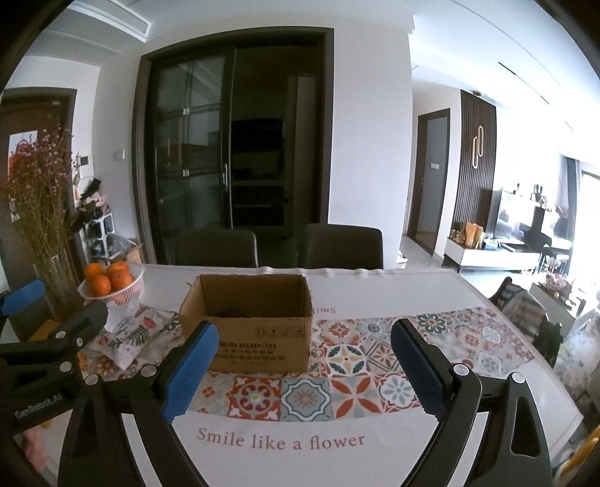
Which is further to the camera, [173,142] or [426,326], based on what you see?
[173,142]

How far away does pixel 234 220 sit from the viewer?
6.070ft

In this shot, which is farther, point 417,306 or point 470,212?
point 470,212

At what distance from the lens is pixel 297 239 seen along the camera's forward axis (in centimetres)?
192.8

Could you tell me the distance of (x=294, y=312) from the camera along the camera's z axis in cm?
52.8

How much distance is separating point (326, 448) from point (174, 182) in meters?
1.91

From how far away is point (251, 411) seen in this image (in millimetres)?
334

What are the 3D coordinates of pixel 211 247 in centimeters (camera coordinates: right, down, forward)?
(-37.2, -4.4, 88.5)

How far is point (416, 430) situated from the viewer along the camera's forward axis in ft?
0.93

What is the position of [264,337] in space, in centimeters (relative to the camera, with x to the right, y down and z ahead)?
(-6.6, 13.4, 36.9)

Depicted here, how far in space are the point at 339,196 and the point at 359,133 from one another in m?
0.48

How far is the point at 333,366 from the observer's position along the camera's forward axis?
0.44 metres

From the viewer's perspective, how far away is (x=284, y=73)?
4.499ft

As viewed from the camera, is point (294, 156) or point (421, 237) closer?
point (294, 156)

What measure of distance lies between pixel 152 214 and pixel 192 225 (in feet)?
1.31

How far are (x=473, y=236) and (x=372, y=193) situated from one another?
159.9 cm

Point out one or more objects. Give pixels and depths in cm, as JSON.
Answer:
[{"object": "tiled tablecloth", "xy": [352, 378], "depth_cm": 41.2}, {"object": "open cardboard box", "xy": [258, 345], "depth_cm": 37.7}]

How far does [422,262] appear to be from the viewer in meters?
2.77
